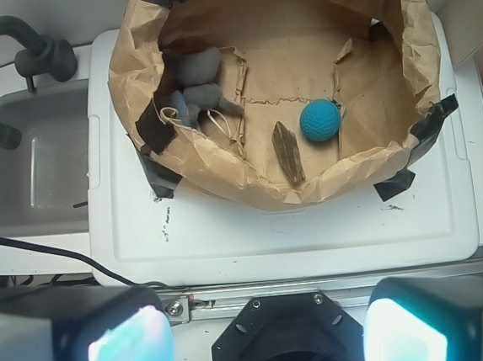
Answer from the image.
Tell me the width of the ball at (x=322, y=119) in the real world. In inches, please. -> Just about 1.6 in.
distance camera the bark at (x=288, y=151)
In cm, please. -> The depth is 28.0 cm.
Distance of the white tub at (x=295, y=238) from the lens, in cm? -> I'd estimate 28.7 cm.
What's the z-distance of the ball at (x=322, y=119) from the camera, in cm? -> Depth: 26.2 cm.
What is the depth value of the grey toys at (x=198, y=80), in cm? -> Roughly 26.7 cm.
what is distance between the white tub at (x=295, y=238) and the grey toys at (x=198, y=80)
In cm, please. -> About 18.5 cm.
